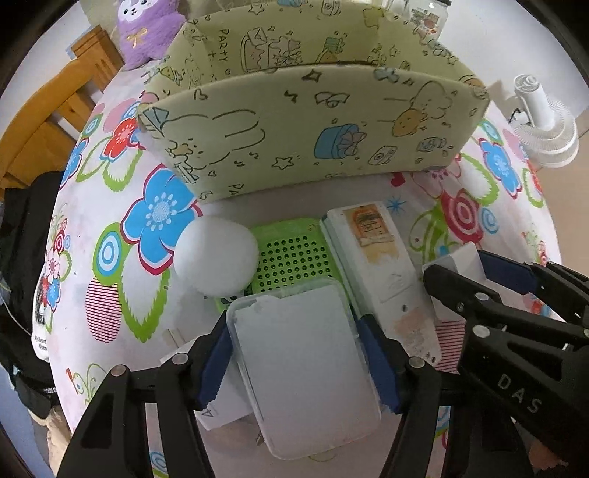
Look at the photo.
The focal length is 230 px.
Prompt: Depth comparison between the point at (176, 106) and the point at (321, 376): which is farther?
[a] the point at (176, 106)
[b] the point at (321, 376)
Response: b

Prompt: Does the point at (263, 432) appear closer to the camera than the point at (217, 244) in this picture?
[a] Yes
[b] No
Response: a

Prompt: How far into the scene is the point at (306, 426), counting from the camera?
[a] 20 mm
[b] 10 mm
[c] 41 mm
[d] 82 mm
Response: d

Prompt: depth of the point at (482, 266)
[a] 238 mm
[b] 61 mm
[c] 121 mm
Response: c

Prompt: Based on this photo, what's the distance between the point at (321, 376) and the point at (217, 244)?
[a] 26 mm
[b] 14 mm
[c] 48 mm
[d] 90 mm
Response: d

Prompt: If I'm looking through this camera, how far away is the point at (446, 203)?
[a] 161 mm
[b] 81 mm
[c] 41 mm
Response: a

